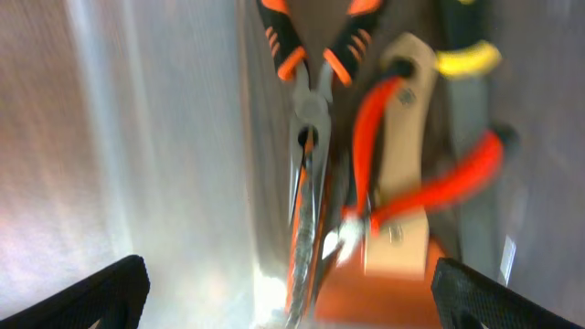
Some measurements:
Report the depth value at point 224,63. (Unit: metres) 0.180 m
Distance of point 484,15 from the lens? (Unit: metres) 0.146 m
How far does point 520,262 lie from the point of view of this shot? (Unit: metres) 0.178 m
